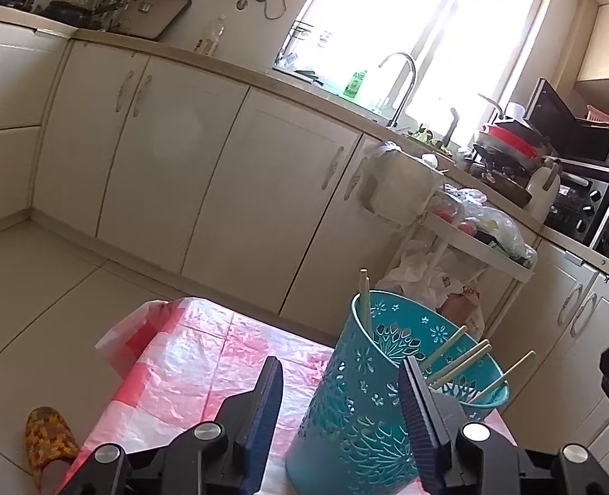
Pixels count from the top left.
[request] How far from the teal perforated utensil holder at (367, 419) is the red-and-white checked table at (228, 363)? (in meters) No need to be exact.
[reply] 0.21 m
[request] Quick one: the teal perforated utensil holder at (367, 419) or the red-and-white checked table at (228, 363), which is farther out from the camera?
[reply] the red-and-white checked table
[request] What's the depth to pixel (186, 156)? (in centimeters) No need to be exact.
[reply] 106 cm
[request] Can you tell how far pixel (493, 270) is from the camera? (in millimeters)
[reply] 1066 mm
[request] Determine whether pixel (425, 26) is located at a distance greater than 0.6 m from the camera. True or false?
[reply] true
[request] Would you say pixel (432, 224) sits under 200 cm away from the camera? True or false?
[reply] true
